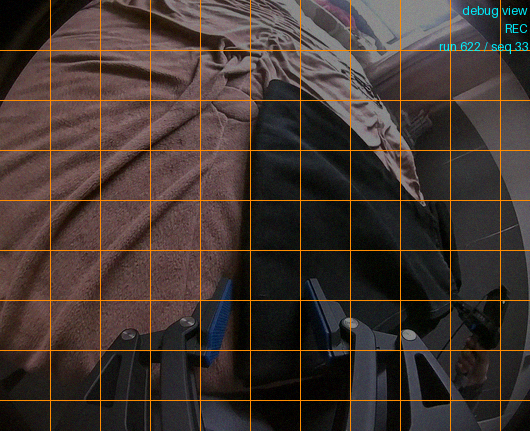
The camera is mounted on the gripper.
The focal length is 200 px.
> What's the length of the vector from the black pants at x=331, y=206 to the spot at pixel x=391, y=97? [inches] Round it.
Around 70 inches.
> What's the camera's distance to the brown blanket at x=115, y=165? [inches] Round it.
Around 4 inches.
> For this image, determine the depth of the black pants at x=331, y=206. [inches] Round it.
Around 6 inches.
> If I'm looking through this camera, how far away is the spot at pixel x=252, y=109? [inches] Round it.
Around 7 inches.
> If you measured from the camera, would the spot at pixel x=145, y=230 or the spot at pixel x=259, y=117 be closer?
The spot at pixel x=145, y=230.
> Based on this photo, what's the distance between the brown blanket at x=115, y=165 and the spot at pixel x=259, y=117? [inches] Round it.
Around 5 inches.
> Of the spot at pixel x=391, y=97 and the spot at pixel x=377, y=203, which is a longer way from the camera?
The spot at pixel x=391, y=97.
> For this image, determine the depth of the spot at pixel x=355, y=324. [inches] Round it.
Around 3 inches.
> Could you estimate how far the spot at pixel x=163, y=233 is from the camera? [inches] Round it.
Around 4 inches.
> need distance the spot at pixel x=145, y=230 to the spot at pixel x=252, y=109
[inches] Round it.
Around 6 inches.
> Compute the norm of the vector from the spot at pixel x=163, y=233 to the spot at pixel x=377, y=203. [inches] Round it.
Around 10 inches.
